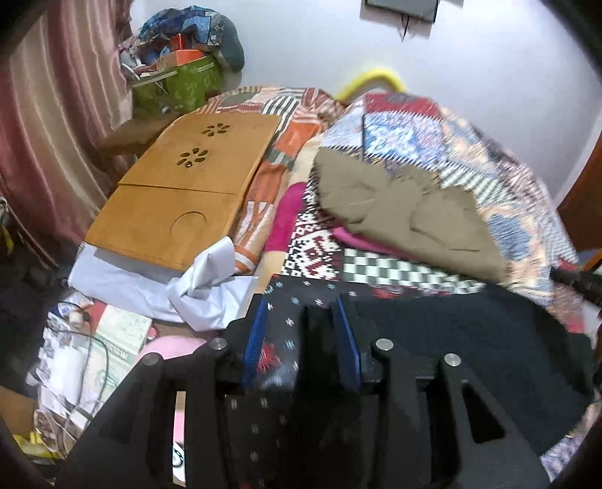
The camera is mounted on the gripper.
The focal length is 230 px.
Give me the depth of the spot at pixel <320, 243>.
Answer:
30.1 centimeters
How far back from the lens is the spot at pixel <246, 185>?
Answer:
42.4 centimeters
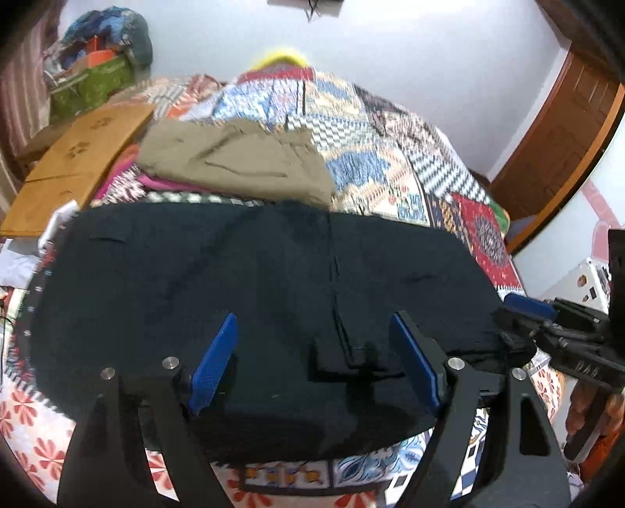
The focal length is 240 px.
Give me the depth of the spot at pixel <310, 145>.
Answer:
38.1 centimeters
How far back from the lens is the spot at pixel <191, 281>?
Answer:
16.5 centimeters
